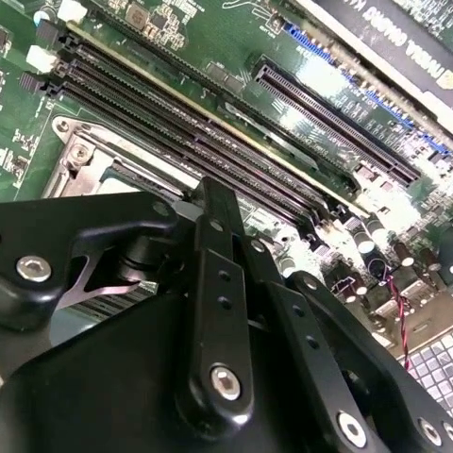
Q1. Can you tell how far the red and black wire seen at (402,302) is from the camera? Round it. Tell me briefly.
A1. About 0.19 metres.

